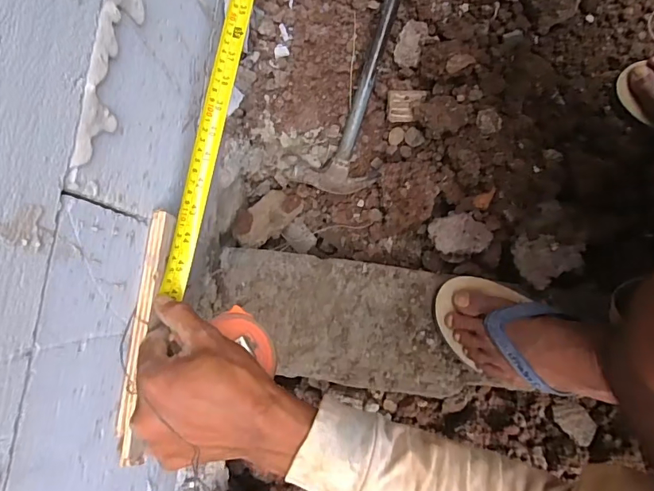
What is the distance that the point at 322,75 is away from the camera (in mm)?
555

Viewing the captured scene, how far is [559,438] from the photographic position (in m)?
0.588

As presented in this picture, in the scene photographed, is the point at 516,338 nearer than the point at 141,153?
No

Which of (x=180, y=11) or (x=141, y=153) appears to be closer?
(x=141, y=153)

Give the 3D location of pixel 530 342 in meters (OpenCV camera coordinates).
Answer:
(0.230, 0.108, 0.528)

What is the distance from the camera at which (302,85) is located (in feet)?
1.814

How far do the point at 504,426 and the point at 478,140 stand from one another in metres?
0.361

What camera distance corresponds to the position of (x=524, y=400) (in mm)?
622

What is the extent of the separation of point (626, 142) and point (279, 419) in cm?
58.4

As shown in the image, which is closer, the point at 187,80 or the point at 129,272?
the point at 129,272

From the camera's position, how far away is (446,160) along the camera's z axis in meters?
0.577

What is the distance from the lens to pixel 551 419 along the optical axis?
0.606m

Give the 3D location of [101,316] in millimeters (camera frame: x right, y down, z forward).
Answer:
(-158, 49, 325)

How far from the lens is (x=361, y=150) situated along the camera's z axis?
24.21 inches

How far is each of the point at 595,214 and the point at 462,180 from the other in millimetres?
175

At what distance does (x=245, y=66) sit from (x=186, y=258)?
0.862 feet

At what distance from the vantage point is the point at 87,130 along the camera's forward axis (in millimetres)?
277

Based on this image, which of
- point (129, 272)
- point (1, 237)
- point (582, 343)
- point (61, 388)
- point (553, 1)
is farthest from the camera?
point (553, 1)

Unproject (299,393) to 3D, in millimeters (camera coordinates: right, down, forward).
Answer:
(-35, 190, 611)

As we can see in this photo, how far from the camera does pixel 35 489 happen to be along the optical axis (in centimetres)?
27.2

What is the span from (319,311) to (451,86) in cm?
33.2

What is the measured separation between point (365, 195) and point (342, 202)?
0.037m

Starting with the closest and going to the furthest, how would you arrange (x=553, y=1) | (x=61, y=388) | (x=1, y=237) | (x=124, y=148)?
(x=1, y=237), (x=61, y=388), (x=124, y=148), (x=553, y=1)
